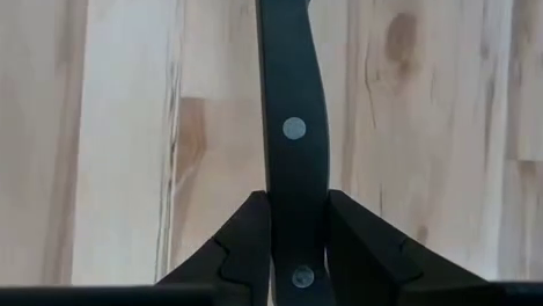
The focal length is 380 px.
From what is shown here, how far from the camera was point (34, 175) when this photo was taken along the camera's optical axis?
0.167 m

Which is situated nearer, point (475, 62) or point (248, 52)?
point (248, 52)

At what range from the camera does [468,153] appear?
0.204 meters

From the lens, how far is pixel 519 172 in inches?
8.29

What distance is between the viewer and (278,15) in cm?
9.8

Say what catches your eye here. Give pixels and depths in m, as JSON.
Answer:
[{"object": "knife", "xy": [293, 106], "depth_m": 0.098}]

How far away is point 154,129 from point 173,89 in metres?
0.021

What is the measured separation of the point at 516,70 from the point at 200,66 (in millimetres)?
174

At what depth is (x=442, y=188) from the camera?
20.3cm

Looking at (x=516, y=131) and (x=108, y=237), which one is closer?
(x=108, y=237)

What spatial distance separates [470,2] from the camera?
0.201 meters

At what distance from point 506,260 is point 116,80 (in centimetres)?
22.8

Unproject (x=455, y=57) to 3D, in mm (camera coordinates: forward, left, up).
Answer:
(201, -99, 52)

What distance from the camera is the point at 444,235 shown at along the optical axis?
0.669ft

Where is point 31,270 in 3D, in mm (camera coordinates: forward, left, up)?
(169, 109, -53)

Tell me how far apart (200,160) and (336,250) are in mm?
106

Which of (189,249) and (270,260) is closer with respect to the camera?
(270,260)

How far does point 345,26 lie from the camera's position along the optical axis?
0.189m
